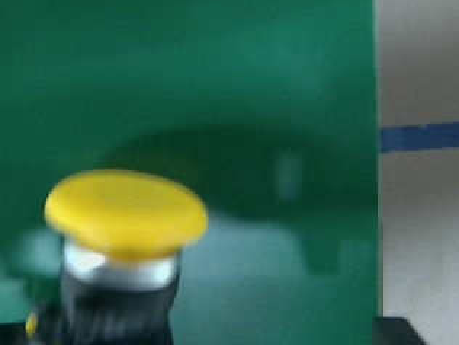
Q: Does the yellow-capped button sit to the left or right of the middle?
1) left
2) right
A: 1
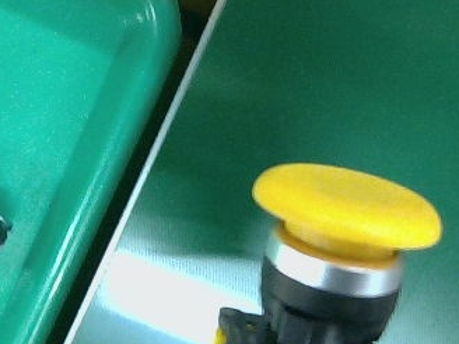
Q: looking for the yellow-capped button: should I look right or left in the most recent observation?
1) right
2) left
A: 1
